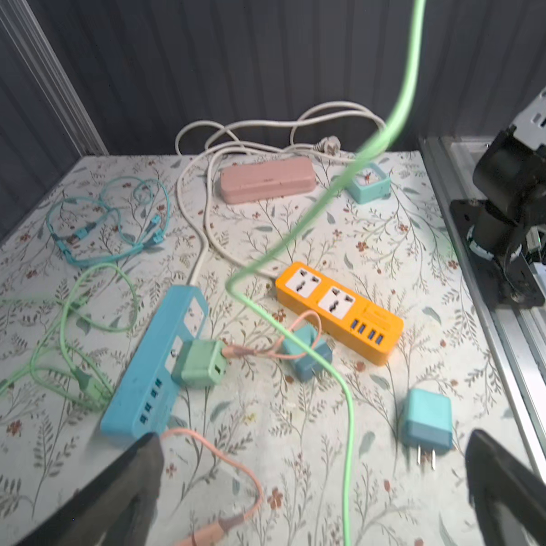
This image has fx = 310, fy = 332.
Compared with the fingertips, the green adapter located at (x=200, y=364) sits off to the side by 4.4 inches to the left.
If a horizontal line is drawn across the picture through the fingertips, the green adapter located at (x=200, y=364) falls above it.
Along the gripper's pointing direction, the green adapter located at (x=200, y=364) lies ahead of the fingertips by 6.8 inches.
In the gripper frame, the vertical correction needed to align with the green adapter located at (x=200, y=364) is 5.0 inches down.
